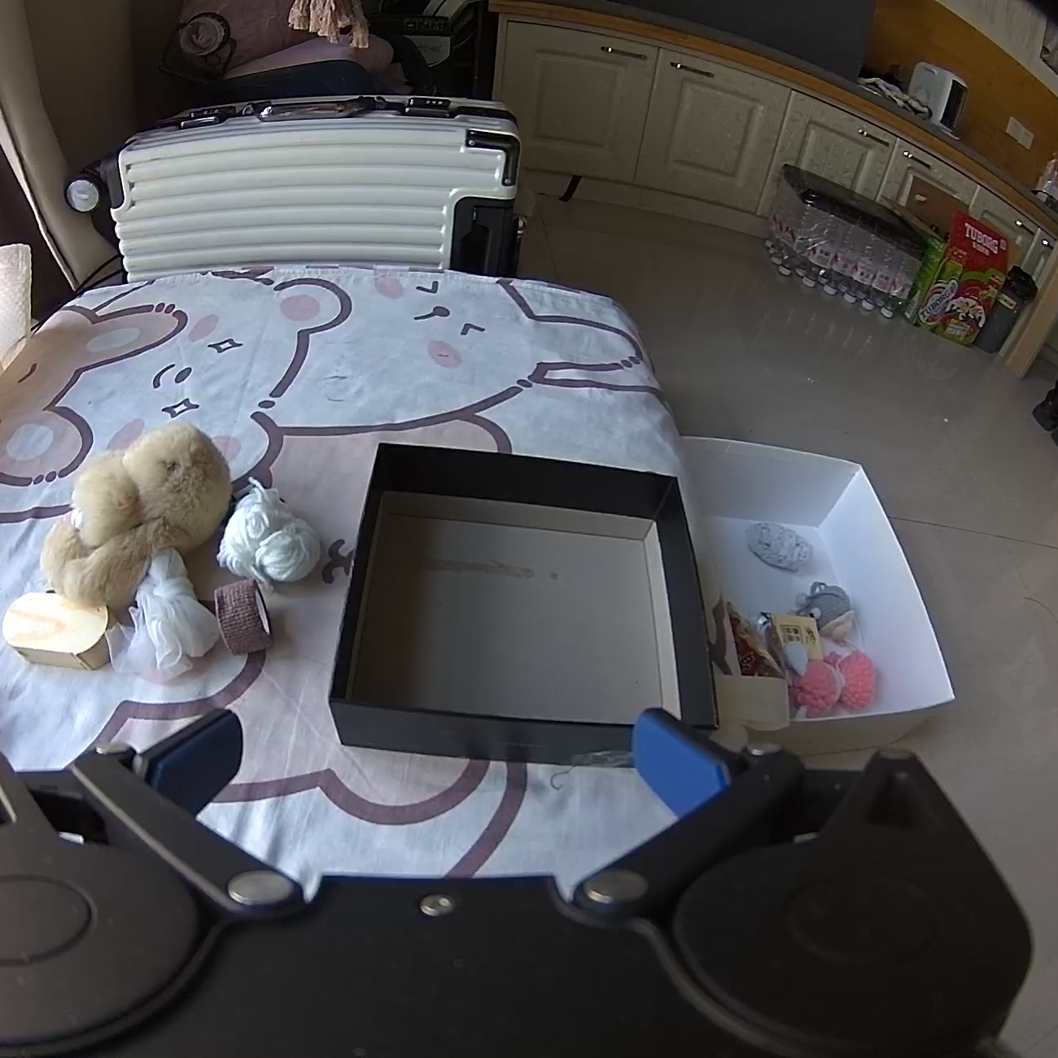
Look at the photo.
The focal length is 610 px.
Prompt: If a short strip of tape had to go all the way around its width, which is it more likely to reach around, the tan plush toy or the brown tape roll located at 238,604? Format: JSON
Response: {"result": "the brown tape roll"}

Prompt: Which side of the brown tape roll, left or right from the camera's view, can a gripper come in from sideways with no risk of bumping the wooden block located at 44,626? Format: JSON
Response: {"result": "right"}

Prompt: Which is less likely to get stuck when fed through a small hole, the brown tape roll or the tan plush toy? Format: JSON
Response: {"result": "the brown tape roll"}

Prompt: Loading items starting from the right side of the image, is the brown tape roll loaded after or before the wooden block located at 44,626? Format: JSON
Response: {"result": "before"}

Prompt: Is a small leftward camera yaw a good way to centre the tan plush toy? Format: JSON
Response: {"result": "yes"}

